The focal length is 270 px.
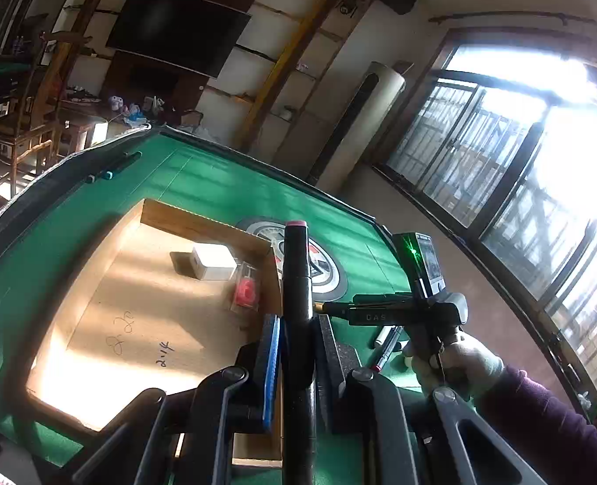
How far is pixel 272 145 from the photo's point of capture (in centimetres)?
244.4

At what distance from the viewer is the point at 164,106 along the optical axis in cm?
209.0

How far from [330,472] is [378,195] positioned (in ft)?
6.89

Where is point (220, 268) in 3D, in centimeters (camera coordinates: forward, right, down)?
(32.2, -9.6, 3.1)

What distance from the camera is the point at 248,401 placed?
0.222 ft

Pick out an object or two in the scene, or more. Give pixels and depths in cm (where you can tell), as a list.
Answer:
- white block (213, 261): 31.9 cm
- open cardboard box (206, 216)
- green table (211, 177): 60.2 cm

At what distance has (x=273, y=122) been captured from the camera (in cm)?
233.8

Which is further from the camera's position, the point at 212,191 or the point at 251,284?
the point at 212,191

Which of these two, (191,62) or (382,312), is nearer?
(382,312)

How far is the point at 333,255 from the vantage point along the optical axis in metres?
0.58

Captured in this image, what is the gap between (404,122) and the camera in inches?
86.06

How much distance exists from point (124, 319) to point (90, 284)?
51mm

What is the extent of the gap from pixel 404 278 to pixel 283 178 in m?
0.48

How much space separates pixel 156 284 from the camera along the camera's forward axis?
0.27m

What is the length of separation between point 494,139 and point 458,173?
1.233 feet

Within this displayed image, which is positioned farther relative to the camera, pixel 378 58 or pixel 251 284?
pixel 378 58

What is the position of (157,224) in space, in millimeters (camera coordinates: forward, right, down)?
(349, -201, -27)

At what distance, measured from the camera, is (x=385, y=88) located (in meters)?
1.94
